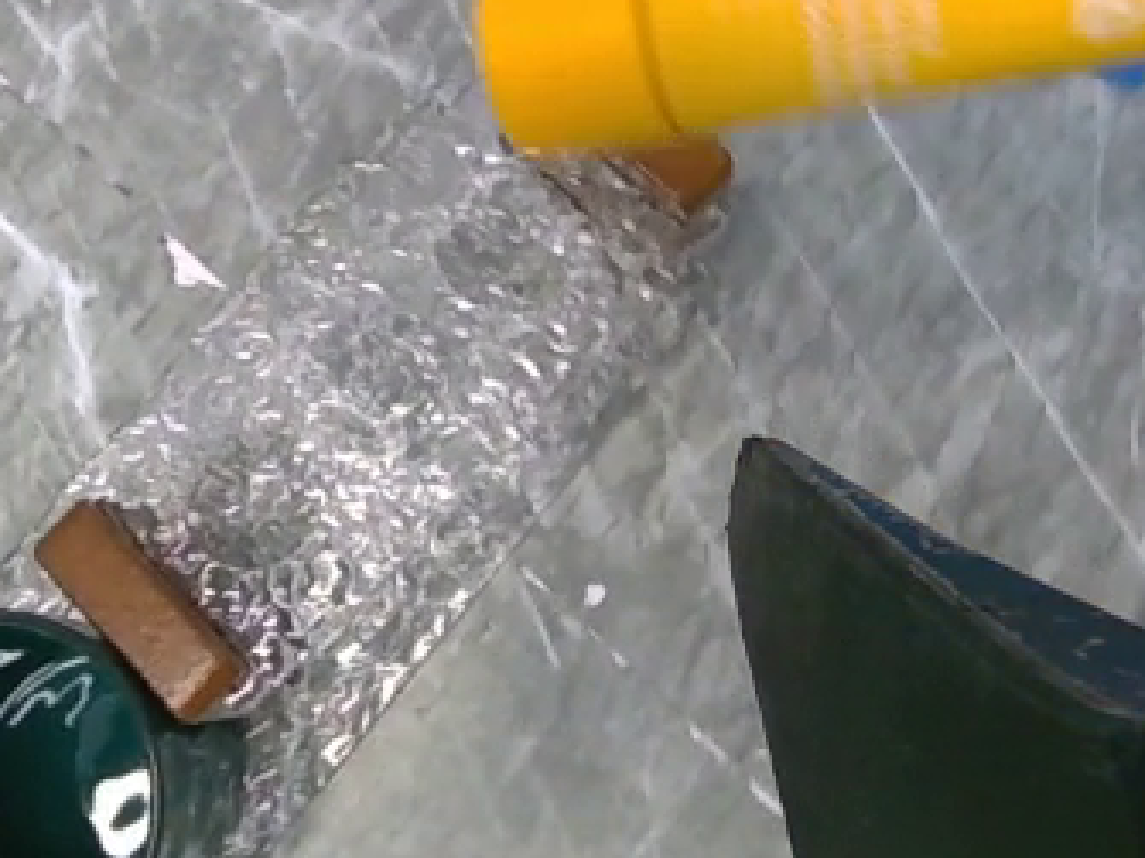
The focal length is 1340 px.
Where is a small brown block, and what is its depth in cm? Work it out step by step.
Position in the image: (141, 606)
Opposite edges: (62, 521), (223, 698)
Apparent size = √((223 - 62)² + (698 - 521)²) = 239 px
Actual size ≈ 5.8 cm
Distance from the camera = focal length · actual size / apparent size = 1340 · 5.8 / 239 = 32.5 cm
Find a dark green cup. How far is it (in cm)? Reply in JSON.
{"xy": [66, 818], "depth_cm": 37.7}
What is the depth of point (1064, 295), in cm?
38.7
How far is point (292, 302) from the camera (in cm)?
41.9
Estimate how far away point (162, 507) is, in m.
0.406
